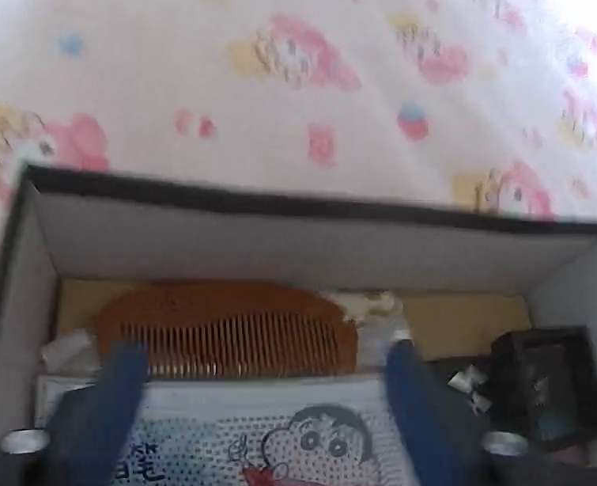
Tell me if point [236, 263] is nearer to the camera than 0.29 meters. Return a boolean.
True
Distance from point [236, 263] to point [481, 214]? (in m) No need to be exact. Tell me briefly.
About 0.11 meters apart.
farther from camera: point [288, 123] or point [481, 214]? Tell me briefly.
Point [288, 123] is deeper.
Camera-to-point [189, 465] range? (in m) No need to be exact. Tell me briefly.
It's about 0.18 meters away.
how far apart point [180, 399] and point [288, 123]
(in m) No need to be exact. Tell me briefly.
My estimate is 0.20 meters.
